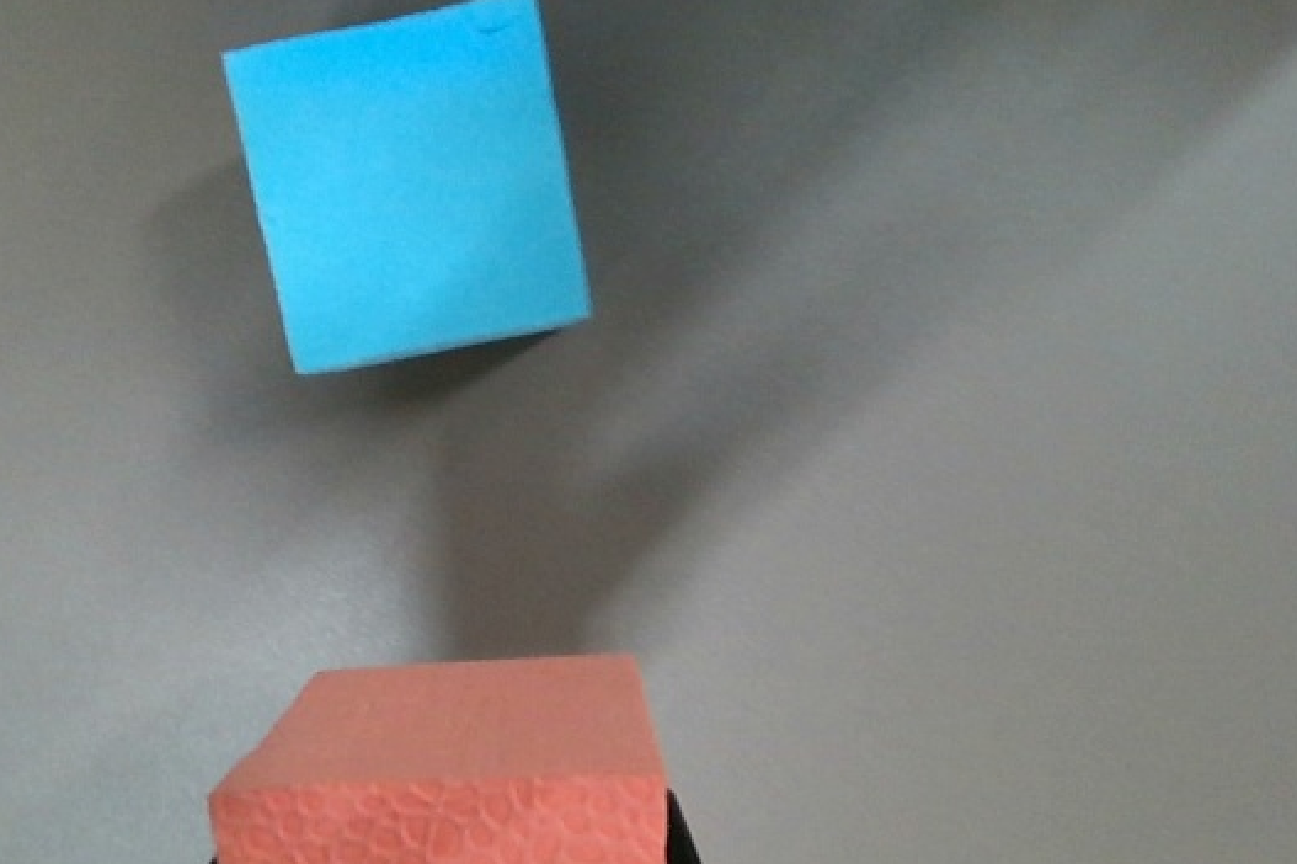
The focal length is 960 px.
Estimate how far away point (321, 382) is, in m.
0.239
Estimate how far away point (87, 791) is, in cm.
25.4
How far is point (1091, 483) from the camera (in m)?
0.250
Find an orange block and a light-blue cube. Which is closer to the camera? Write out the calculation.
Orange block: pixel (439, 838), depth ≈ 11.8 cm
Light-blue cube: pixel (402, 139), depth ≈ 17.5 cm
Comparison: 11.8 < 17.5
Closer to the camera: orange block
